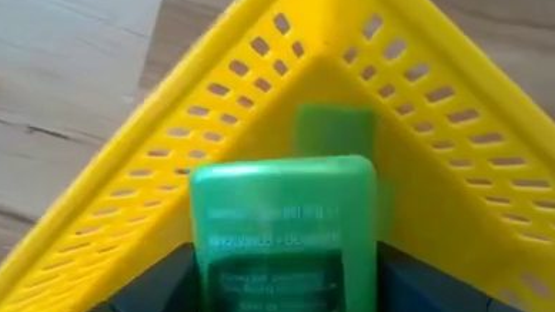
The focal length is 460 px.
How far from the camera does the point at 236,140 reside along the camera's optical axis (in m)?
0.146

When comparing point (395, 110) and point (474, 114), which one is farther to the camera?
point (395, 110)

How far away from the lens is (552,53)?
0.142 m

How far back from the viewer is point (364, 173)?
0.089m

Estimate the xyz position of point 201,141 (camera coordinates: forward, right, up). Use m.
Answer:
(0.131, -0.022, 0.004)

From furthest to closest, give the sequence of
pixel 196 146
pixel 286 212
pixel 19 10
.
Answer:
1. pixel 19 10
2. pixel 196 146
3. pixel 286 212

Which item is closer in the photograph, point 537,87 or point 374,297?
point 374,297

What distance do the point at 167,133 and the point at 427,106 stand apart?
0.210 ft

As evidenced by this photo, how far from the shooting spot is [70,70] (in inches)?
6.24

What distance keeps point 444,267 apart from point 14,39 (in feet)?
0.540

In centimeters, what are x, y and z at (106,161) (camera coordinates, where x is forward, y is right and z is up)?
(10.0, -3.8, -0.1)

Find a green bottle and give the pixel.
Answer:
(281, 294)

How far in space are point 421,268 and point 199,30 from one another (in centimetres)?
10.4

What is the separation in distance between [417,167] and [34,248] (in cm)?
10.8

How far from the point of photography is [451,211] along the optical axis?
0.143 m

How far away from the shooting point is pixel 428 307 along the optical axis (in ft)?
0.247

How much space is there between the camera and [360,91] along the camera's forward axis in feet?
0.463

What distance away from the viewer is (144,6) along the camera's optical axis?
154mm
